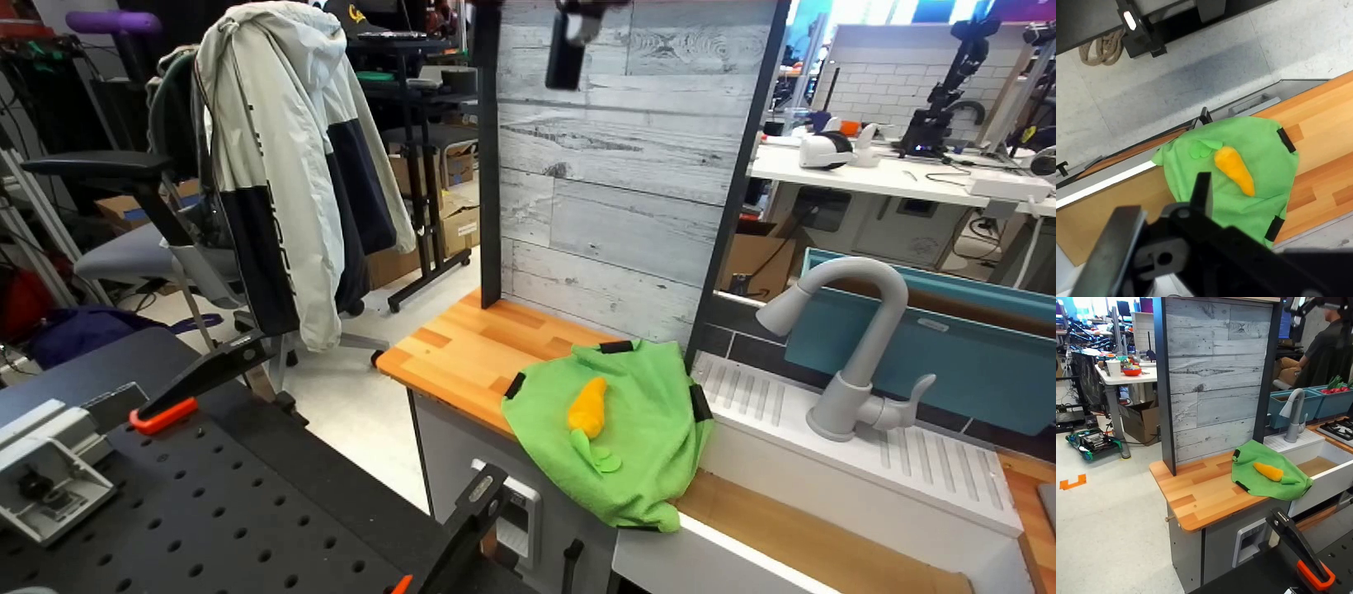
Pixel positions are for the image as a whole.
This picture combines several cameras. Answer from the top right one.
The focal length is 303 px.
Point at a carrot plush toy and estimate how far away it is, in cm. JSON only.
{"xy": [1234, 170], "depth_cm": 52.0}
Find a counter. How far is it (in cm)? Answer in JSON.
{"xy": [1343, 141], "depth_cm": 55.4}
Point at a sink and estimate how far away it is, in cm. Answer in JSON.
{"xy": [1092, 215], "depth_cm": 64.6}
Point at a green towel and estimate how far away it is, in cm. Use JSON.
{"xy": [1265, 142], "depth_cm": 54.1}
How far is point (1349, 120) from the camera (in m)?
0.547
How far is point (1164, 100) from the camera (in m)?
1.088
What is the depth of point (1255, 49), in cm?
105.8
